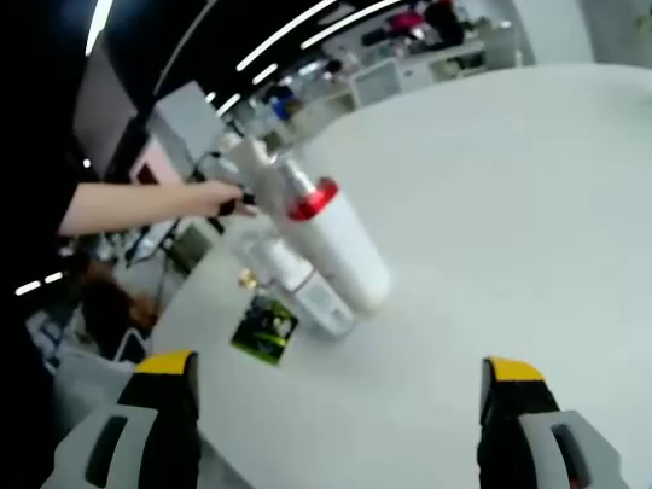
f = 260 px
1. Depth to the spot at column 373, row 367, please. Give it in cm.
19.3
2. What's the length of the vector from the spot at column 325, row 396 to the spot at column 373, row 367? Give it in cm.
5.0
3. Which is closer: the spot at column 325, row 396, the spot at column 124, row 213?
spot at column 325, row 396
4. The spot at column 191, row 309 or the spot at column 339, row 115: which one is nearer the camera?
spot at column 191, row 309
